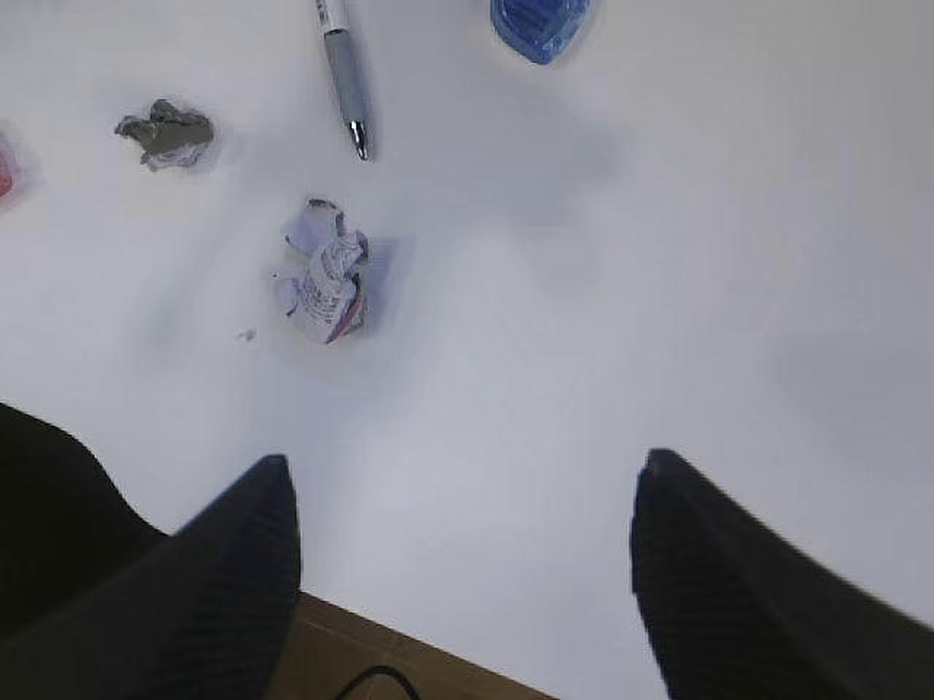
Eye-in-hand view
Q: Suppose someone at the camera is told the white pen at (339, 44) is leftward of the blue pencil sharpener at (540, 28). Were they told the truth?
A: yes
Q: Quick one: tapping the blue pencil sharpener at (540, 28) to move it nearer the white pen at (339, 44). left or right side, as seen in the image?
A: right
